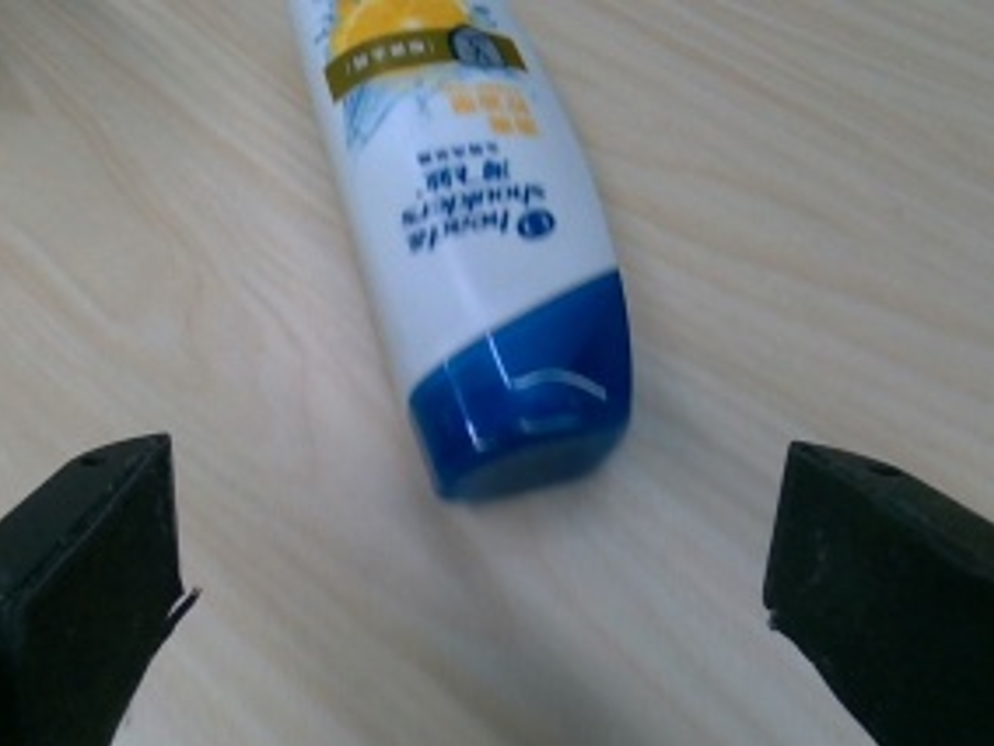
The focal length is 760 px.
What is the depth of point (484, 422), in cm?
15.1
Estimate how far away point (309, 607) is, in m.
0.17
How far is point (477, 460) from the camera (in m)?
0.15
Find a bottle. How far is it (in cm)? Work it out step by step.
Pixel: (481, 264)
Edges: (363, 260), (598, 192)
Size in the image = √((598 − 363)² + (260 − 192)²) = 245 px
True size ≈ 5.5 cm
Distance from the camera = focal length × true size ÷ size in the image = 760 × 5.5 ÷ 245 = 17.1 cm
